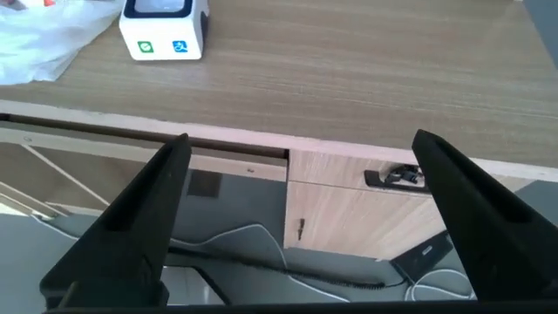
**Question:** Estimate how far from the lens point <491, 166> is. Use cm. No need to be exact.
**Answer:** I'd estimate 33 centimetres.

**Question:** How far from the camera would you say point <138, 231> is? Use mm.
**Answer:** Around 77 millimetres.

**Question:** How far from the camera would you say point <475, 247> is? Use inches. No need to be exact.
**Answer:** 3 inches, roughly.

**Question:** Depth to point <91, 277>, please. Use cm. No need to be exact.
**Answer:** Approximately 6 centimetres.

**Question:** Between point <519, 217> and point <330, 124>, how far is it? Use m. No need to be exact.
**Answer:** I'd say 0.26 metres.

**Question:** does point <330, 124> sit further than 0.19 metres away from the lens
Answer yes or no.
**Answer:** Yes

